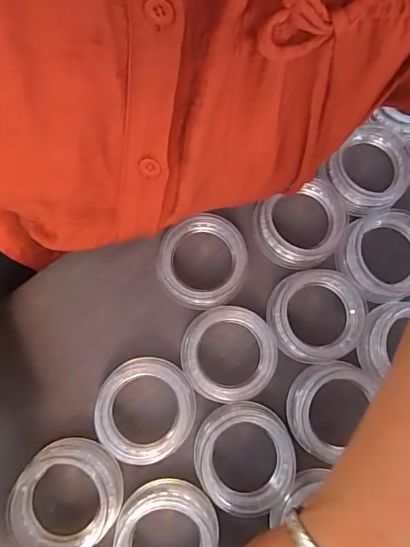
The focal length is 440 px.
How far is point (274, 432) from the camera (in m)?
0.29
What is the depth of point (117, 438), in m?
0.30
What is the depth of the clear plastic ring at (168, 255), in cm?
32.3
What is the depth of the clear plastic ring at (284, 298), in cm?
31.9
